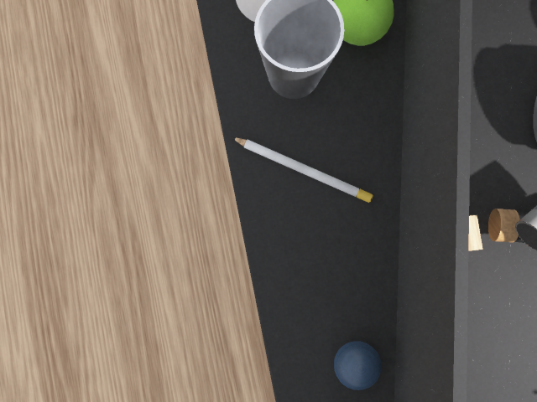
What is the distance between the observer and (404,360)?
50.4 centimetres

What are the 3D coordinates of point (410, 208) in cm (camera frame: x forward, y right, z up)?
(51.3, 12.9, -0.6)

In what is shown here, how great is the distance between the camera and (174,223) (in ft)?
4.640

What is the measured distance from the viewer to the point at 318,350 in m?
0.538

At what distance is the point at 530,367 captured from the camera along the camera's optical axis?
53.3 centimetres

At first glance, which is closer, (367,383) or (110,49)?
(367,383)

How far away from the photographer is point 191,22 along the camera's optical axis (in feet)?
4.861

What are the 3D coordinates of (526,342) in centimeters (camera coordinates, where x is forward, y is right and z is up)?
(53.6, 24.4, -13.4)

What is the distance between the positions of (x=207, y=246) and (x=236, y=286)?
0.120 m

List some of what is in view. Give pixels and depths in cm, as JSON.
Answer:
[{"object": "cup", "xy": [298, 43], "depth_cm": 55.6}, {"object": "ball", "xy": [357, 365], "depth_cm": 49.5}]

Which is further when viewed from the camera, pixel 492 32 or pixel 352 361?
pixel 492 32

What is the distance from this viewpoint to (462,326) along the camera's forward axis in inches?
14.74

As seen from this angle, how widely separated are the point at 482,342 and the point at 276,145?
273 mm

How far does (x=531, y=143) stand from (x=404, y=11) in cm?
18.4

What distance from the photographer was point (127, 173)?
1.430 metres

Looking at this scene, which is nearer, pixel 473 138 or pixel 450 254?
pixel 450 254

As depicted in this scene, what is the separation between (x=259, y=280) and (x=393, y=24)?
0.961ft

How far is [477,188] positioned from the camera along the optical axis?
1.821 ft
